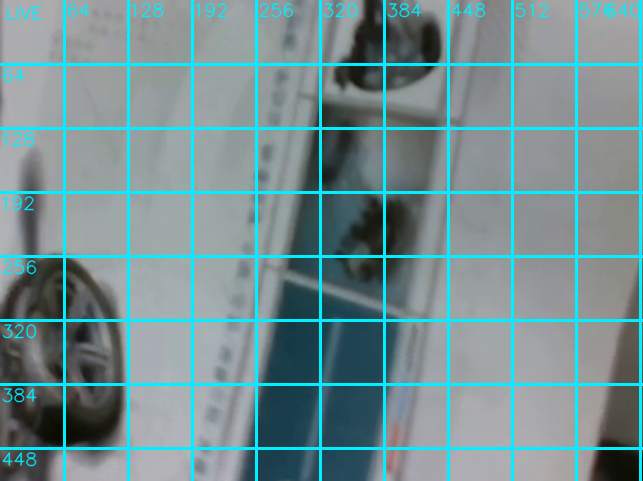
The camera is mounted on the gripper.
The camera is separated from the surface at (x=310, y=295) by 0.146 m.
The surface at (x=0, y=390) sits 0.179 m from the camera.
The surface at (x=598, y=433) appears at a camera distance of 0.123 m.
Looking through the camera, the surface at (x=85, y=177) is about 0.171 m away.
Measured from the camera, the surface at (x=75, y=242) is 0.172 m away.
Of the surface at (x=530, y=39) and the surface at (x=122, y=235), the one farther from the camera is the surface at (x=122, y=235).
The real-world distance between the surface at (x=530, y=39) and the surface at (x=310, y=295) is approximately 0.046 m.
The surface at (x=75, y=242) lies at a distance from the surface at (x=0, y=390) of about 0.032 m.
